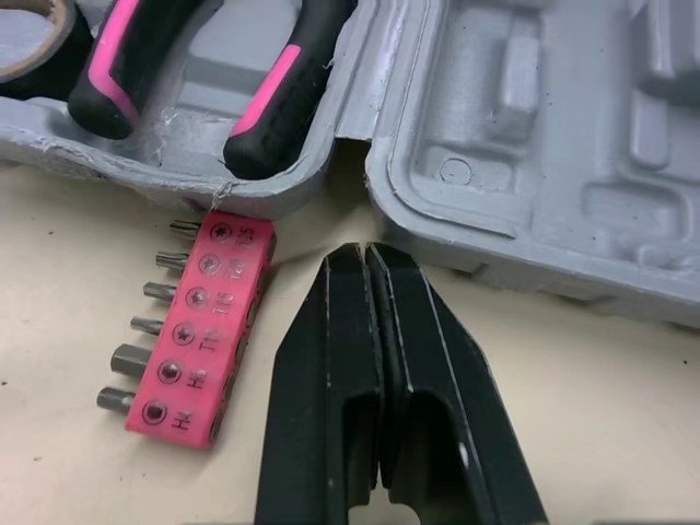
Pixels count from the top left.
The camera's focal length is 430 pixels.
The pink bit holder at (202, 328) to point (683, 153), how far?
roughly 0.120 metres
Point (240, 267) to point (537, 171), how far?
roughly 0.074 metres
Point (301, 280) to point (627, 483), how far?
roughly 0.084 metres
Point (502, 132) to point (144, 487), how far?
roughly 0.114 metres
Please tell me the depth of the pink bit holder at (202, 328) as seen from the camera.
roughly 0.088 metres
